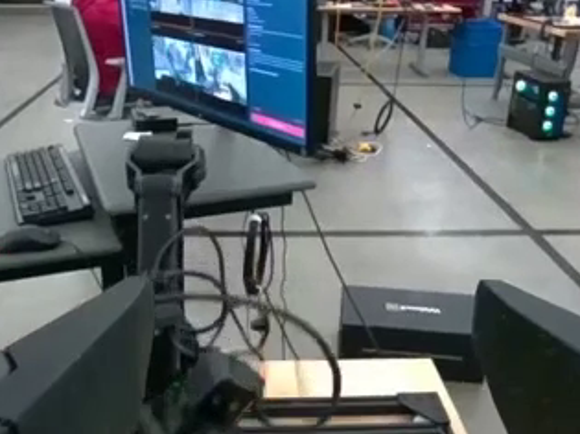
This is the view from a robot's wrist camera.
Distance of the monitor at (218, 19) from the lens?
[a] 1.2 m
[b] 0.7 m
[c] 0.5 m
[a]

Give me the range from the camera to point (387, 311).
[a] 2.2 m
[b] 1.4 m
[a]

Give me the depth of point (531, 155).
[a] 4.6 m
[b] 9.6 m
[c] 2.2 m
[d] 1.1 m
[a]

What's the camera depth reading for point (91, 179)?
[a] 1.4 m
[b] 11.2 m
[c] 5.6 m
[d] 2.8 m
[a]

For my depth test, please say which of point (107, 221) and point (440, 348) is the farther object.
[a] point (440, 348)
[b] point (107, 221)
[a]

